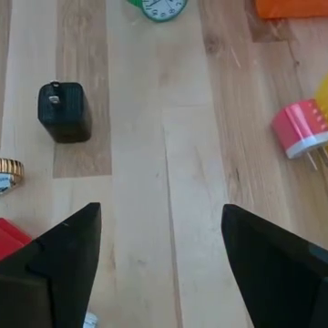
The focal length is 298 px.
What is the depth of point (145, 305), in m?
0.20
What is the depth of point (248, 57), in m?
0.26
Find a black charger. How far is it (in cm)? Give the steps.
Pixel: (63, 112)
Opposite edges: (64, 82), (64, 143)
Size in pixels = 143 - 82 = 61 px
Actual size ≈ 4.6 cm
Distance = focal length × actual size / size in pixels = 298 × 4.6 / 61 = 22.5 cm
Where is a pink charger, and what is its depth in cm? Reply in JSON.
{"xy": [302, 128], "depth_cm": 21.1}
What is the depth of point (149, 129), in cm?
24.3
